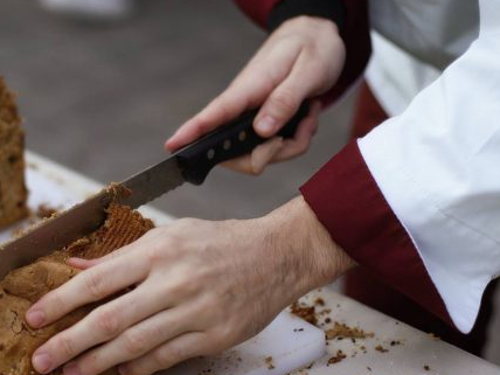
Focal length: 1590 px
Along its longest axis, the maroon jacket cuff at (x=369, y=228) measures 13.2 cm.
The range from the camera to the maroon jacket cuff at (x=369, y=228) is 105.1 cm.
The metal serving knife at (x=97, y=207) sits 112.4 cm from the camera.
